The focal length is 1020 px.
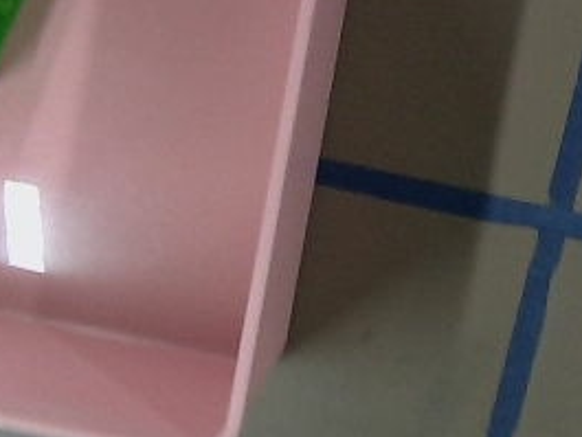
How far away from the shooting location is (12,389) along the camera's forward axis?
0.311 meters

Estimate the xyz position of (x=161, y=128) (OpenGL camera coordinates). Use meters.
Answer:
(-0.048, 0.033, -0.381)

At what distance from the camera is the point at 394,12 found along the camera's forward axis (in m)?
0.365

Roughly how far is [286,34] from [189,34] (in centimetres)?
3.6

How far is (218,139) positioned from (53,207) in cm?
6.9

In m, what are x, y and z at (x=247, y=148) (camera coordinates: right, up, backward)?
(-0.016, 0.026, -0.375)

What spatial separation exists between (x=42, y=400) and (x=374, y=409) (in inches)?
4.88

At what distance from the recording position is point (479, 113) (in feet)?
1.183

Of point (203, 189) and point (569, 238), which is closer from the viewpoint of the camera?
point (569, 238)

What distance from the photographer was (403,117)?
1.200 feet

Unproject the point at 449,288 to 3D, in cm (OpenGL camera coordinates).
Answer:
(5.7, -2.5, -36.5)

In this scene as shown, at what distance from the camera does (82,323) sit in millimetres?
389

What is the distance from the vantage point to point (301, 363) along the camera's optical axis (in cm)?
37.6

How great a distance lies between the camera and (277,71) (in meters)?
0.372

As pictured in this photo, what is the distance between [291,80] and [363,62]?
10.4cm

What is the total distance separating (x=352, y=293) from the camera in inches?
14.63

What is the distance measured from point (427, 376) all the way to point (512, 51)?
120mm

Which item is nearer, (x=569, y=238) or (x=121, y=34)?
(x=569, y=238)

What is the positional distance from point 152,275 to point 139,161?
1.69 inches

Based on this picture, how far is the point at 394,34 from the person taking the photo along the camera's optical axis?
36.5 cm
